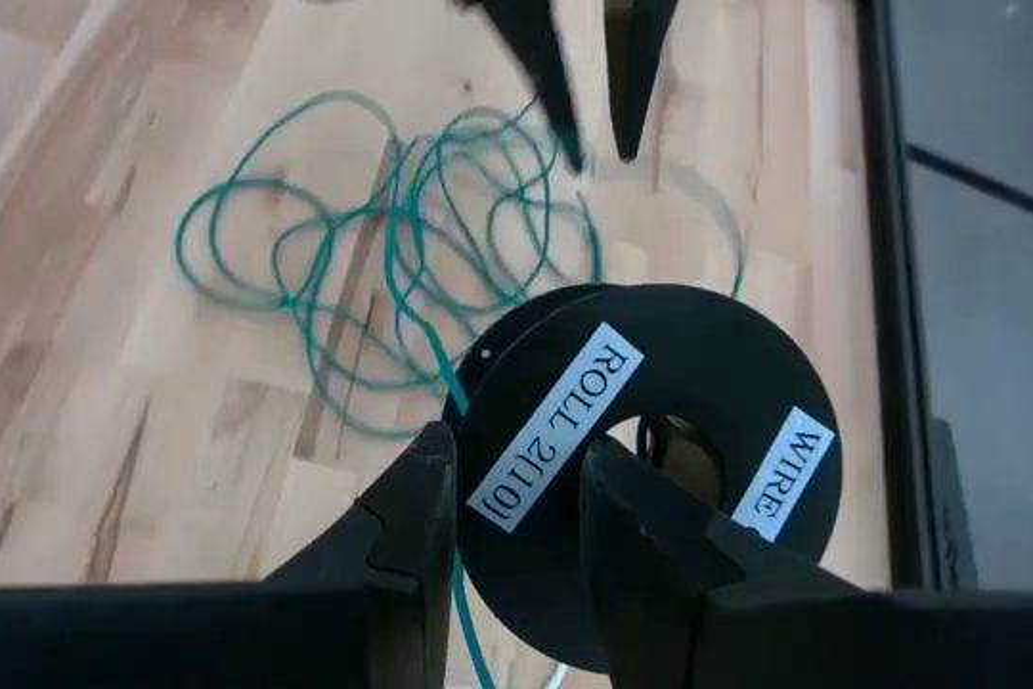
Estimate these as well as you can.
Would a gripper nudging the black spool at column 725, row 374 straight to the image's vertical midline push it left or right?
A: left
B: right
A
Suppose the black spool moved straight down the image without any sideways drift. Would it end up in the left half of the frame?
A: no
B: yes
A
